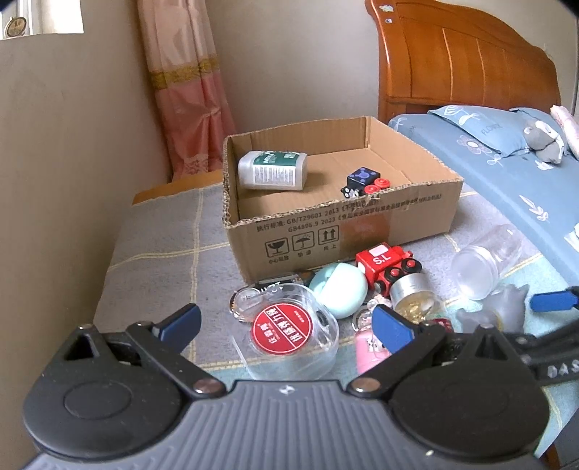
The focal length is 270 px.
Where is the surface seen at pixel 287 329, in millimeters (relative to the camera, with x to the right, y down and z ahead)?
(0, 63, 186)

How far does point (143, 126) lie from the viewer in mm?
649

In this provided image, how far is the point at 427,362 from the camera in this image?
0.073 metres

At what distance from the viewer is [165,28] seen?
53.3 centimetres

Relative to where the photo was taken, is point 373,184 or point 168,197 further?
point 168,197

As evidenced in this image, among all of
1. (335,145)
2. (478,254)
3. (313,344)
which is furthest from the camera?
(335,145)

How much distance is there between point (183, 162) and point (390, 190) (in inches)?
31.29

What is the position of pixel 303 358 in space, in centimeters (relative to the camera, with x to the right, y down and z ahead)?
(1.1, 7.9, 17.2)

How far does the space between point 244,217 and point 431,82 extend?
3.829 feet

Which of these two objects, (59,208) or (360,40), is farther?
(360,40)

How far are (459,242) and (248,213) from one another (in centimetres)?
26.7

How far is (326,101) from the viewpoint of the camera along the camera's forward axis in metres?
1.132

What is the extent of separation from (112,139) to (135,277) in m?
0.370

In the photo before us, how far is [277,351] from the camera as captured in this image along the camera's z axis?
17.5 cm

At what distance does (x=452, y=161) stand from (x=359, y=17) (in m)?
0.796

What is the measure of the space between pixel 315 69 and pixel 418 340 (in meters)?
1.243

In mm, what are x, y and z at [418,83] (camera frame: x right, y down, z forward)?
(581, -702, 931)

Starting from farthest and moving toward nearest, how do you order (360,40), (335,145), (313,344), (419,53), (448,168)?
(360,40) > (419,53) > (335,145) > (448,168) > (313,344)

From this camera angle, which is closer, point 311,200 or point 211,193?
point 311,200

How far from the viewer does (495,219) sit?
1.011 feet

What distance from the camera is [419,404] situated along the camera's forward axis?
4.8cm

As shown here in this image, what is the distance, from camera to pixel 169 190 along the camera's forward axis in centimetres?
43.2

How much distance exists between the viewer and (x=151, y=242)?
32.9 cm
